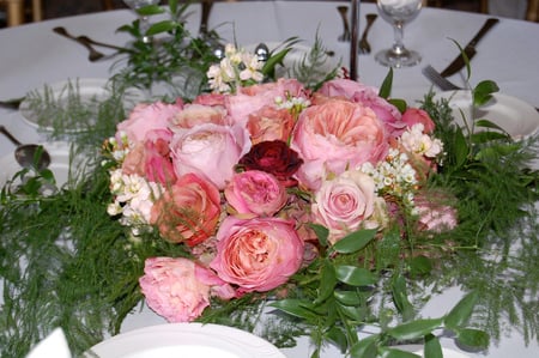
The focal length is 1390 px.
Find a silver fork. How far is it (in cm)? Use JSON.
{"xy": [438, 79], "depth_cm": 213.0}
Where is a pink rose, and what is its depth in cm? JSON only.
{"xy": [337, 139], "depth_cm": 158.0}
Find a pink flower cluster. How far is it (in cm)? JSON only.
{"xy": [261, 182], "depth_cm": 155.3}
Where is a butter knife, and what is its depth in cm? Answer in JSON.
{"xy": [468, 48], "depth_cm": 224.2}
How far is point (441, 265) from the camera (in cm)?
158.7
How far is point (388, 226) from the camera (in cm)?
156.5
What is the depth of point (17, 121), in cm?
207.6
